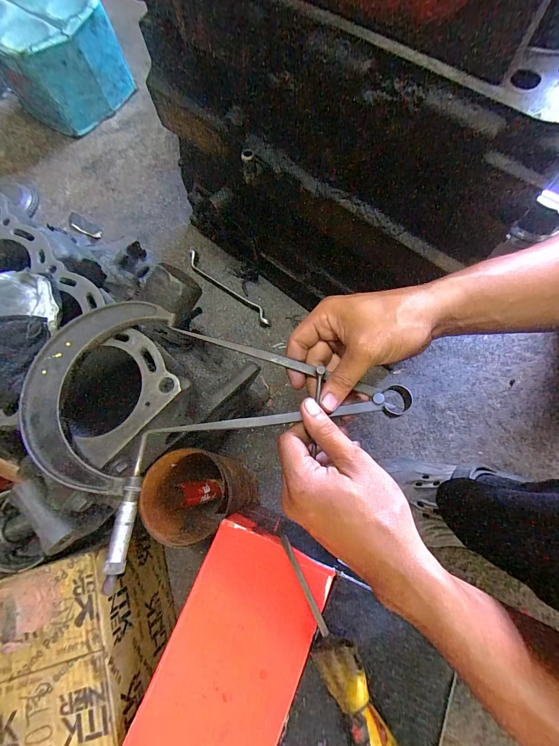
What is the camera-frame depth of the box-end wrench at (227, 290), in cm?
63.3
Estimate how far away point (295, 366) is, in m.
0.277
